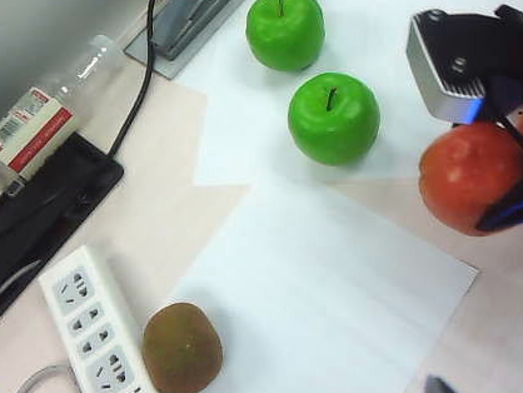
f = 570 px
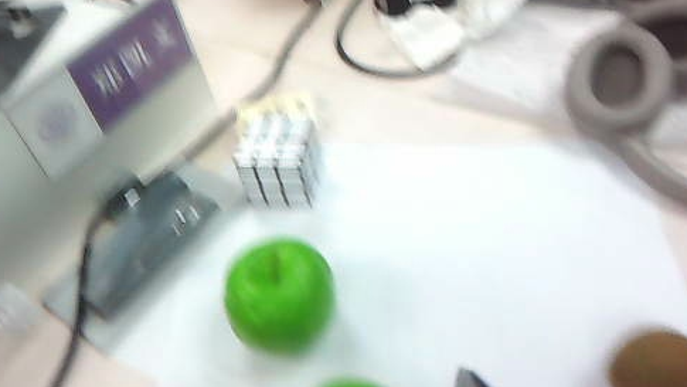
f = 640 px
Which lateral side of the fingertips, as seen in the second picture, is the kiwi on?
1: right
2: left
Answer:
1
